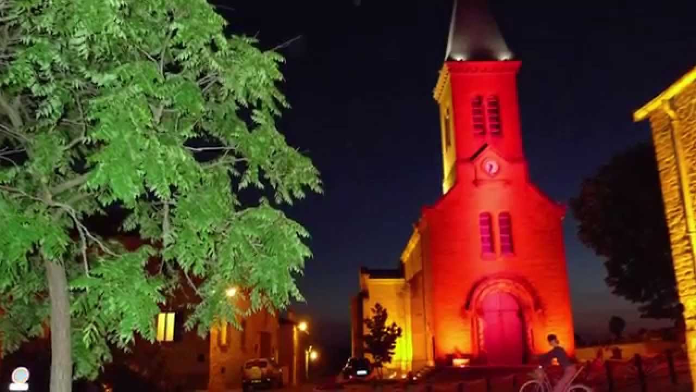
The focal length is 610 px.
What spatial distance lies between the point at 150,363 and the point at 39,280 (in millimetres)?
18524

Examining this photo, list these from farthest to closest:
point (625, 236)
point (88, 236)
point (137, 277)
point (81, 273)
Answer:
point (625, 236), point (81, 273), point (88, 236), point (137, 277)

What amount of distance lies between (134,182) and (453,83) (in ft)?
112

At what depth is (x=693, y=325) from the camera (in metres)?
13.4

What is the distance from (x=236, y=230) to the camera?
6.73m

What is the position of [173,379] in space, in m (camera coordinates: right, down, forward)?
(-8.25, 8.66, 28.92)

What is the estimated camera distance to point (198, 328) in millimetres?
7797

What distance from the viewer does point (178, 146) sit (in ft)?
20.2

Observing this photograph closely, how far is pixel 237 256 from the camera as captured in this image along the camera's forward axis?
7031 millimetres

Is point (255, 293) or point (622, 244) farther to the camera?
point (622, 244)

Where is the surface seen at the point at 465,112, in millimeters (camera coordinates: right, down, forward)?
(7292, -5170, 37969)

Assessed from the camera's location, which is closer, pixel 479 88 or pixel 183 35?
pixel 183 35

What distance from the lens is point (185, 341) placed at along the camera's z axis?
31.6m

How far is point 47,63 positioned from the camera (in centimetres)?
597

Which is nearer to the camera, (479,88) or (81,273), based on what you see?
(81,273)

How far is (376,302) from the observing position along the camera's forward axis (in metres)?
47.6

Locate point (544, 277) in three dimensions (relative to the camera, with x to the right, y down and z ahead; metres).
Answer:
(10.93, 4.53, 34.19)

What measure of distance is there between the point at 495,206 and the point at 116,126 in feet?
104

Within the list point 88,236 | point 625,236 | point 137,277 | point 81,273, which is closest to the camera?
point 137,277

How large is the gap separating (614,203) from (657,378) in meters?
15.3

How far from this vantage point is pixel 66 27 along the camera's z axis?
5.76 metres

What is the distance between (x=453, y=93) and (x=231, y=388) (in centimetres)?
2198

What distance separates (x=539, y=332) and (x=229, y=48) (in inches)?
1172
